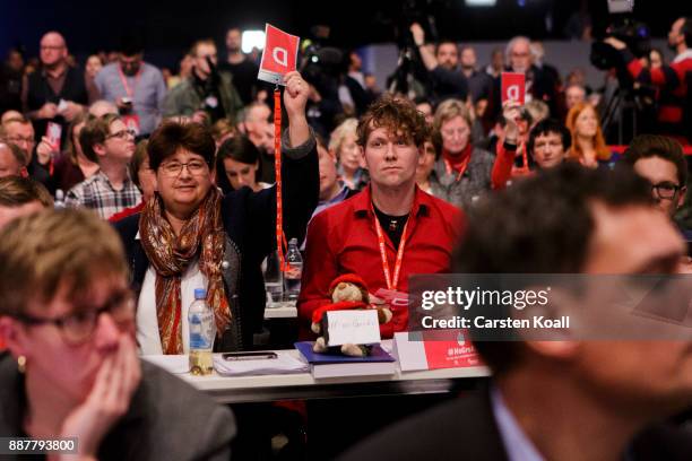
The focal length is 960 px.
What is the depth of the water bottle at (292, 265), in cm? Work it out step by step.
Edge pixels: (296, 238), (290, 300)
Actual size ≈ 31.4 cm
Apparent size = √((296 − 290)² + (300 − 238)²) = 62 px
Distance from the camera = focal length × actual size / apparent size = 960 × 31.4 / 62 = 486.2 cm
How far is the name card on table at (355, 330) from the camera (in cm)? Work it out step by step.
Edge pixels: (323, 329), (379, 326)
Actual size ≈ 16.5 cm
Apparent size = √((379 − 323)² + (329 − 326)²) = 56 px
Distance from the camera = focal length × actual size / apparent size = 960 × 16.5 / 56 = 282.9 cm
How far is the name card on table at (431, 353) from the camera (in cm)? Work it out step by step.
Edge pixels: (394, 351), (473, 347)
Actual size ≈ 24.3 cm
Apparent size = √((473 − 394)² + (351 − 347)²) = 79 px
Distance from the camera = focal length × actual size / apparent size = 960 × 24.3 / 79 = 295.3 cm
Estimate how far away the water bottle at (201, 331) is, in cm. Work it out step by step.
Edge pixels: (200, 288), (202, 375)
Actual size ≈ 28.1 cm
Apparent size = √((202 − 200)² + (375 − 288)²) = 87 px
Distance from the camera = focal length × actual size / apparent size = 960 × 28.1 / 87 = 310.1 cm
